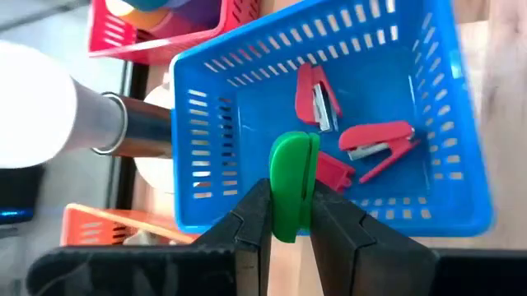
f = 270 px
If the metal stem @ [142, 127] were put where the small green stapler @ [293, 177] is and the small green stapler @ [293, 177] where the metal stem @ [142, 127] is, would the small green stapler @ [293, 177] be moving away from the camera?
yes
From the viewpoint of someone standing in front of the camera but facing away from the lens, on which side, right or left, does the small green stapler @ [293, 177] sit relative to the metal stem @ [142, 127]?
right
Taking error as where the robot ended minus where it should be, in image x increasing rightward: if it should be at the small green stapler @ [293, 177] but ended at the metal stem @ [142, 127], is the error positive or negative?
negative
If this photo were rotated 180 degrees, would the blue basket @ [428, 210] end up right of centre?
no
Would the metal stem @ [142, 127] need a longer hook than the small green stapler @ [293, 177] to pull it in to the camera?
yes
